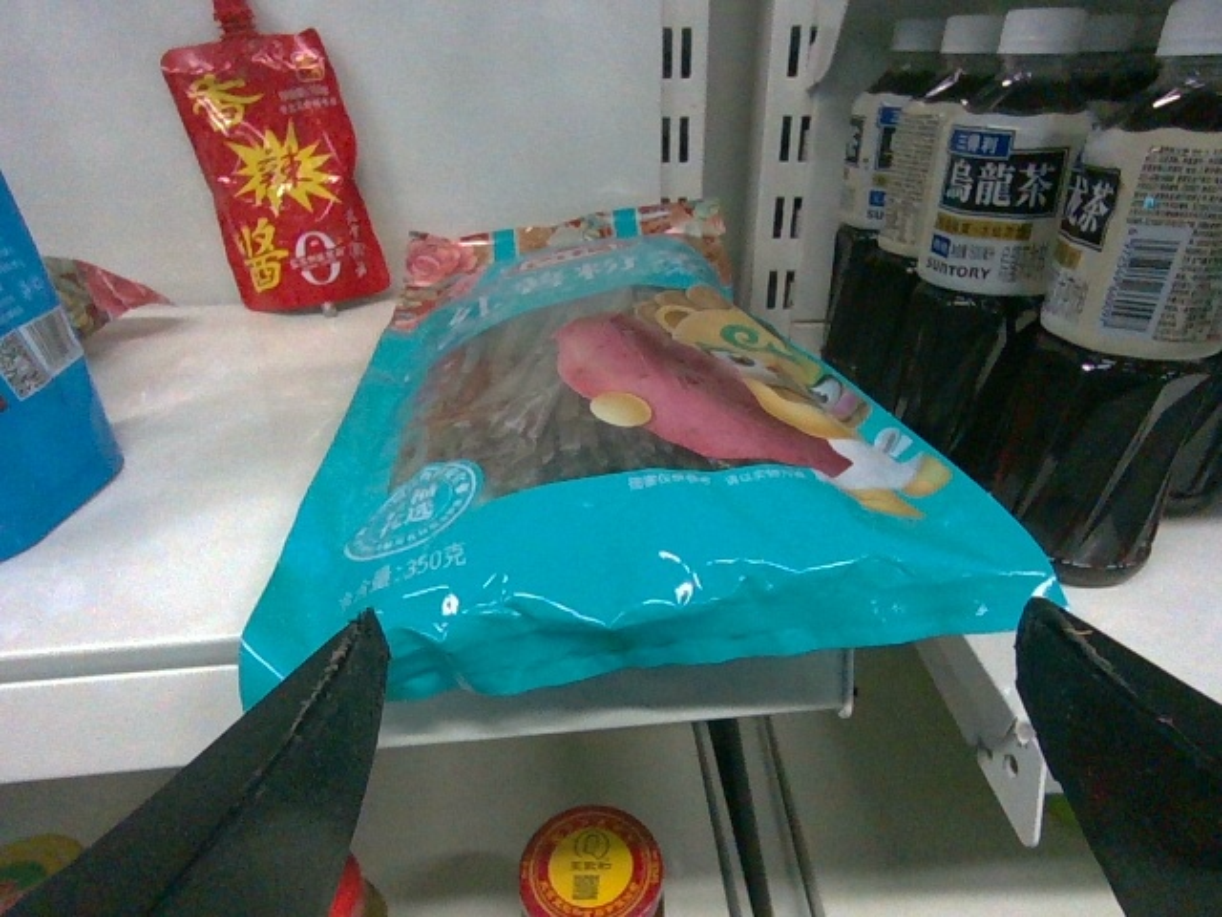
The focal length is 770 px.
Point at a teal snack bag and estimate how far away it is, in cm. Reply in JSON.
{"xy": [631, 480], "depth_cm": 20.8}
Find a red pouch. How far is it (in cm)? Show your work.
Location: (270, 172)
Opposite edges: (207, 179), (351, 128)
Apparent size = √((351 - 207)² + (179 - 128)²) = 153 px
Real size ≈ 8.7 cm
Distance from the camera = focal length · real size / apparent size = 770 · 8.7 / 153 = 43.8 cm
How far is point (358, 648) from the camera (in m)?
0.09
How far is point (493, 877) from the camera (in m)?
0.47
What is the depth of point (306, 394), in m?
0.37
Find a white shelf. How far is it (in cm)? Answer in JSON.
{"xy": [174, 497], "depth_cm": 28.7}
